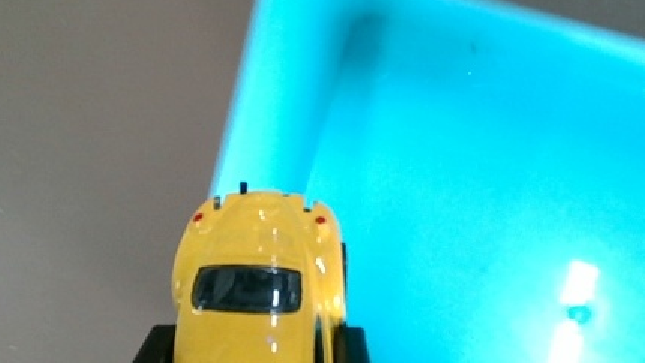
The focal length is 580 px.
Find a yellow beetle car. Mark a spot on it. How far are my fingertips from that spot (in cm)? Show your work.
Where the fingertips would meet: pixel (260, 360), depth ≈ 16.4 cm
Yellow beetle car: pixel (260, 258), depth ≈ 13.9 cm
Forward = object depth - fingertip depth = 13.9 - 16.4 = -2.5 cm
Right of the fingertips ≈ 0.2 cm
Down from the fingertips ≈ -3.4 cm
Straight-line distance = sqrt(forward^2 + right^2 + down^2) = sqrt((-2.5)^2 + 0.2^2 + (-3.4)^2) = 4.2 cm
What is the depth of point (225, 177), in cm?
26.4
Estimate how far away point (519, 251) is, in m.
0.279
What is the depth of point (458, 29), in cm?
27.3
